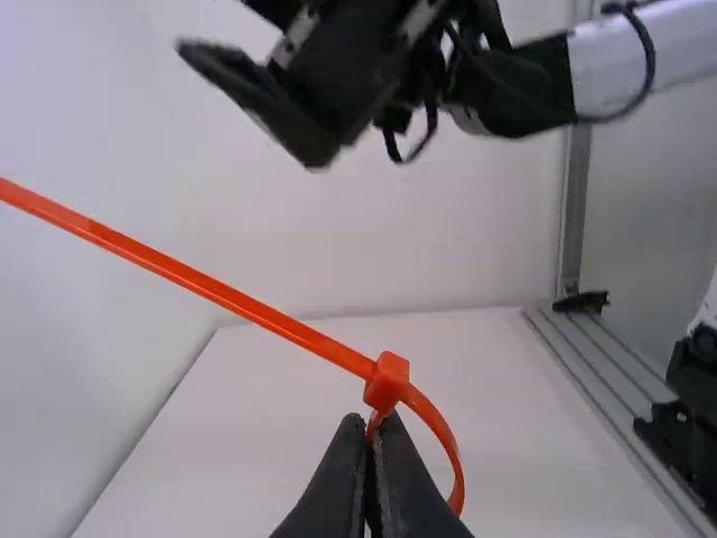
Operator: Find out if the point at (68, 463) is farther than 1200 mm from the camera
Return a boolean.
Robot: false
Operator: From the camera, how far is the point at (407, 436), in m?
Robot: approximately 0.079 m
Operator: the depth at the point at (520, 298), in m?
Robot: approximately 0.990 m
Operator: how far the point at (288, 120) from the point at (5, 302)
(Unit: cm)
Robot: approximately 46.0 cm
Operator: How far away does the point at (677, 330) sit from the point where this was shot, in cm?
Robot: approximately 99.6 cm
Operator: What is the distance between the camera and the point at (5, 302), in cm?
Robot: approximately 46.0 cm
